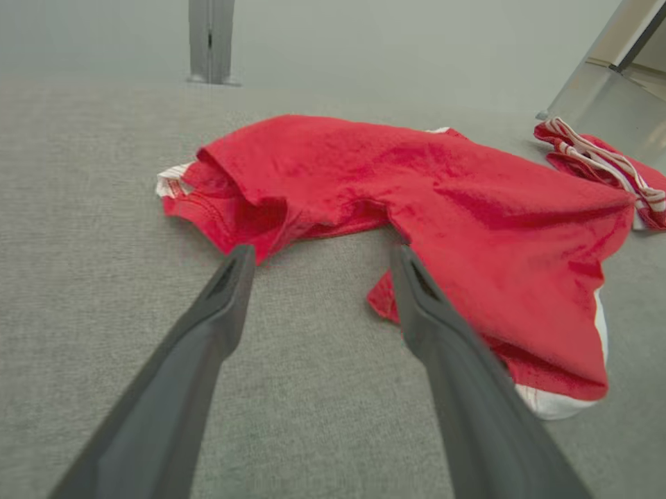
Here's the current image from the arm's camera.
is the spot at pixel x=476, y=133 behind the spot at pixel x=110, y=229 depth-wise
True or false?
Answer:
true
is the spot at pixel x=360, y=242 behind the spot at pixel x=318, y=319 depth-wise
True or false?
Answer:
true
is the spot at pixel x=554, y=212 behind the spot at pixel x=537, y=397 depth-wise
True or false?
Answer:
true
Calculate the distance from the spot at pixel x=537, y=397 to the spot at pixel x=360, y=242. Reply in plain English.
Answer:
The actual distance between the spot at pixel x=537, y=397 and the spot at pixel x=360, y=242 is close to 5.3in.
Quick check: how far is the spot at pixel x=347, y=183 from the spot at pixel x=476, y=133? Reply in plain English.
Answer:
Between the spot at pixel x=347, y=183 and the spot at pixel x=476, y=133, the distance is 10.7in.
